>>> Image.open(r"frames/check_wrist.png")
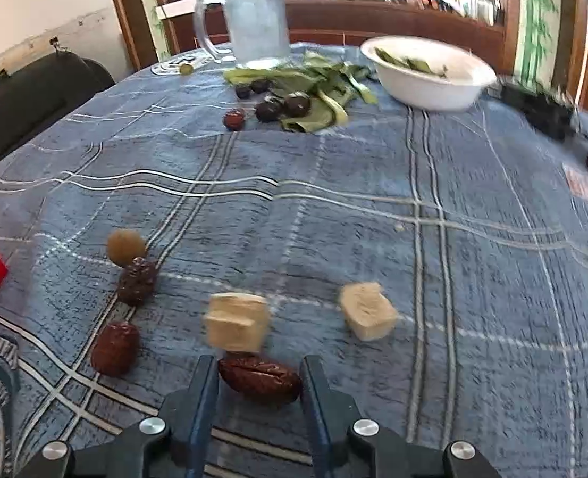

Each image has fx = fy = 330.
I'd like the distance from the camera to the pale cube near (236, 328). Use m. 0.117 m or so.
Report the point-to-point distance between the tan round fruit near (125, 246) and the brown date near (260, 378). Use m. Straight line: 0.109 m.
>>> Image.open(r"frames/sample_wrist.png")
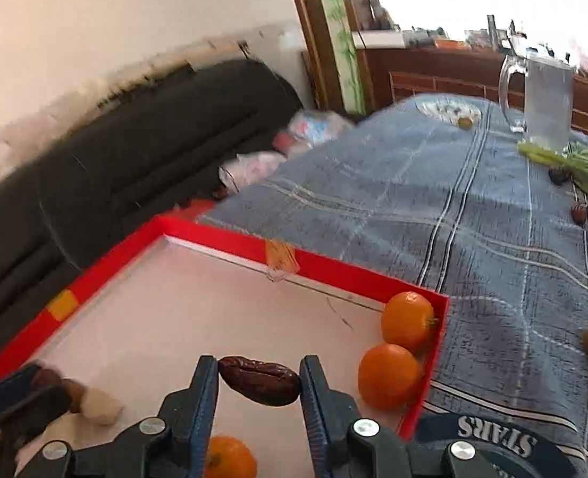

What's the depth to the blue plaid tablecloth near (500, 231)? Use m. Estimated at 0.254 m.
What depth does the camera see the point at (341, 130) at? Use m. Maybe 0.976 m.
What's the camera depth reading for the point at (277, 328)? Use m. Estimated at 0.206 m.
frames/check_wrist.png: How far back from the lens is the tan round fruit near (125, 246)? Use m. Looks like 0.162 m.
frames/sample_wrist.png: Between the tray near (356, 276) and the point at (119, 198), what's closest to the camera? Pretty sure it's the tray near (356, 276).
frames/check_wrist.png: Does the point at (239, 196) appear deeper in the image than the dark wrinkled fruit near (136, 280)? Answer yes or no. yes
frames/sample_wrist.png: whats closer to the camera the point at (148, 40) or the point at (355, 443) The point at (355, 443) sits closer.
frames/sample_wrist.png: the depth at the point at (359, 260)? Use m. The camera is 0.257 m from the point at (359, 260).
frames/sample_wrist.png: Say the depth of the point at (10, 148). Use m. The camera is 0.679 m from the point at (10, 148).
